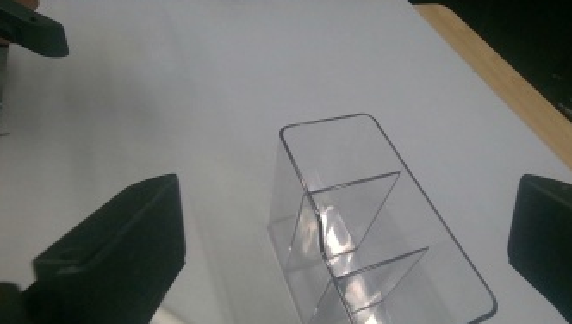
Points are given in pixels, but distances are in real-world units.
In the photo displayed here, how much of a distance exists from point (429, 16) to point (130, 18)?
17.14 inches

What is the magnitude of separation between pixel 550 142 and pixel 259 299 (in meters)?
0.384

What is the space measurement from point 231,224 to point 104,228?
0.225 meters

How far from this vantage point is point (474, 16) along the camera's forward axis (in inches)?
54.29

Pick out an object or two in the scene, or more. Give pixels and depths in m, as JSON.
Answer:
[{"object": "organizer", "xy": [381, 245], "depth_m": 0.245}]

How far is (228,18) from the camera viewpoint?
46.5 cm

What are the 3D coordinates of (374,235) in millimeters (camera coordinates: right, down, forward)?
(60, 49, 248)

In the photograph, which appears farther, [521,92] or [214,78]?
[521,92]

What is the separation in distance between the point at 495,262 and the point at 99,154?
0.331 meters

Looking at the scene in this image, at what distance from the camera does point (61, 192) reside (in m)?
0.284

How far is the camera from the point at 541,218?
0.078 metres

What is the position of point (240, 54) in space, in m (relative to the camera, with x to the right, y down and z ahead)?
(-0.050, -0.120, 0.421)

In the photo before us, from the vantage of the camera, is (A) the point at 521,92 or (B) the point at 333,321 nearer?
(B) the point at 333,321

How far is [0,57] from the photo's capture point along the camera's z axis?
4.604 feet

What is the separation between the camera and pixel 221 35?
44.0 cm

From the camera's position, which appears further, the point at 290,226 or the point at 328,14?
the point at 328,14

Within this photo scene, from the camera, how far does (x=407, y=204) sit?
20.7 centimetres

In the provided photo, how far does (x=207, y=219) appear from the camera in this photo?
284 millimetres
